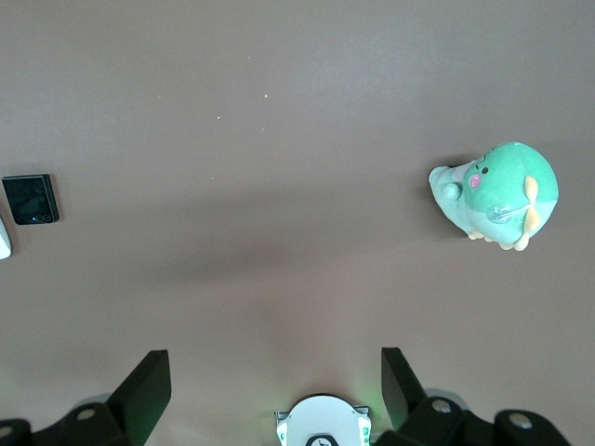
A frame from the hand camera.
(1) What's the distance from my viewpoint to the phone located at <31, 200>? Give it in cm. Format: JSON
Solution: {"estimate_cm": 60.1}
(2) Give an estimate of the distance between the phone located at <31, 200> and the spot at <282, 177>. Give it in cm. Format: JSON
Solution: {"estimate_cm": 42.6}
(3) Tell me how far into the scene the spot at <45, 56> sits, measured from the camera. Give it in cm. Format: JSON
Solution: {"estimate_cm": 55.6}
(4) What's the range from the camera to the spot at <375, 353>? Give it in cm. Format: JSON
Solution: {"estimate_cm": 67.3}
(5) Tell me how far into the scene the spot at <59, 170> sits, measured from the camera. Give it in cm. Format: JSON
Solution: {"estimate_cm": 60.3}
(6) Give the depth of the spot at <535, 247> relative to the camera. Give it in cm. Format: JSON
Solution: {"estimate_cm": 60.8}
